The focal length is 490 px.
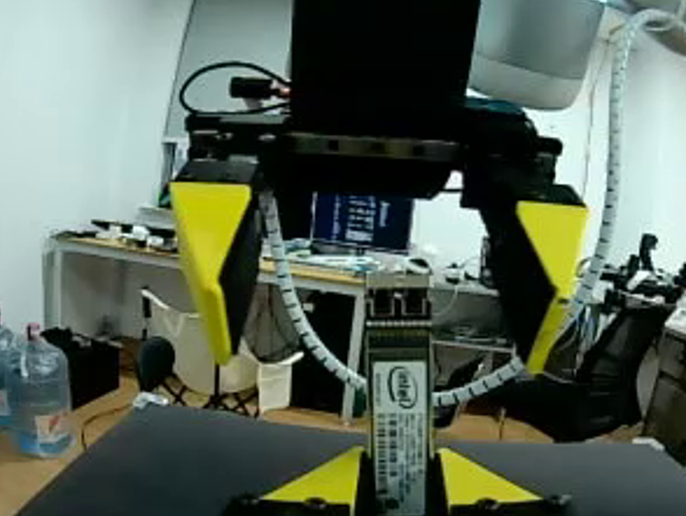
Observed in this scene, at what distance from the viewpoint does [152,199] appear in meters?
3.316

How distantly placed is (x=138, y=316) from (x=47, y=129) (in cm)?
141.4

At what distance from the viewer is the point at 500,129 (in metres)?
0.161

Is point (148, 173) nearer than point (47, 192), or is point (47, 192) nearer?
point (47, 192)

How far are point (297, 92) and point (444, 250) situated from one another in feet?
9.044

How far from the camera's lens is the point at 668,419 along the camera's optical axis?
5.244 ft

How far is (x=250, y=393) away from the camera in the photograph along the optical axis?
186.3 cm

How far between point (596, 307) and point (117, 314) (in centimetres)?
303.1

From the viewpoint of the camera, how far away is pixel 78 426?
1873 millimetres

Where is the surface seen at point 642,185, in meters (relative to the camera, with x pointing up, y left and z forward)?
(0.470, -1.871, 2.655)

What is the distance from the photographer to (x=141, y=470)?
1.349ft

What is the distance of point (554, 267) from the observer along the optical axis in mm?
123

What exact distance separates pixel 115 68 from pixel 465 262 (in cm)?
245.7

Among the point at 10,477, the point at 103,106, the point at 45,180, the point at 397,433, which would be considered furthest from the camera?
the point at 103,106

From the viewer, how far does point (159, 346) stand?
1.367 meters

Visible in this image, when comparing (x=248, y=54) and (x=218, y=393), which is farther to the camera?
(x=248, y=54)

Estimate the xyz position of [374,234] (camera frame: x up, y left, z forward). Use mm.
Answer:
(131, -175, 2746)

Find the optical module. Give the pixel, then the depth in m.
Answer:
(400,400), 0.101 m
